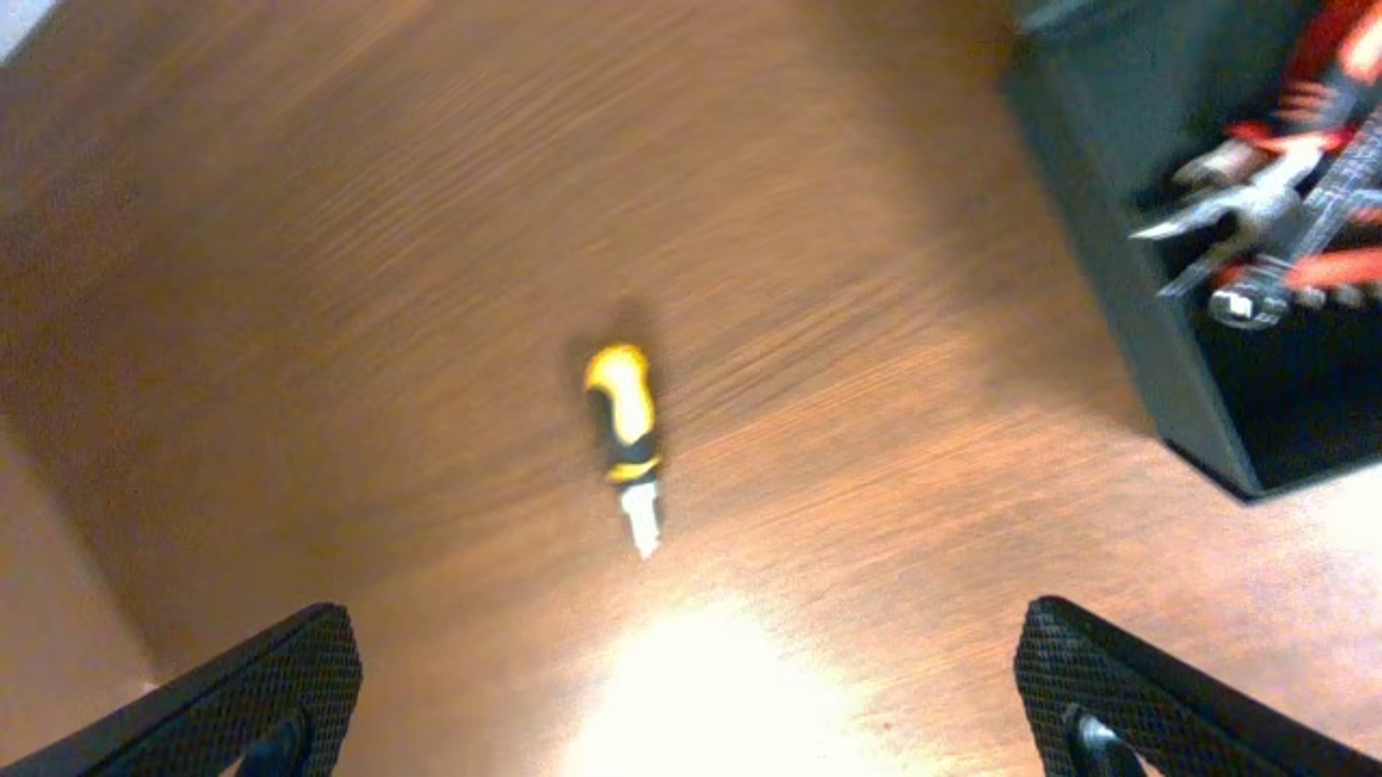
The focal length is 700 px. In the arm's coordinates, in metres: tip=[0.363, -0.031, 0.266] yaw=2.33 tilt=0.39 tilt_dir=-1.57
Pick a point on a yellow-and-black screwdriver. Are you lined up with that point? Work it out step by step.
Yellow-and-black screwdriver: at (616, 370)
Going straight down, the gripper lands at: (846, 359)
Error right in the image ≈ -0.113 m
Error up in the image ≈ -0.007 m
Image right, in the arm's axes = (cos(yaw), sin(yaw)) = (cos(2.33), sin(2.33)) = (-0.688, 0.725)
Image up, in the arm's axes = (-sin(yaw), cos(yaw)) = (-0.725, -0.688)
Move = error right × image right + error up × image up = -0.113 × (-0.688, 0.725) + (-0.007) × (-0.725, -0.688) = (0.083, -0.077) m
Goal = tip + move = (0.363, -0.031) + (0.083, -0.077) = (0.446, -0.108) m
Distance to move = √(0.083² + (-0.077)²) = 0.113 m
Lined up (within 0.02 m)? 0.113 ≥ 0.02, so no
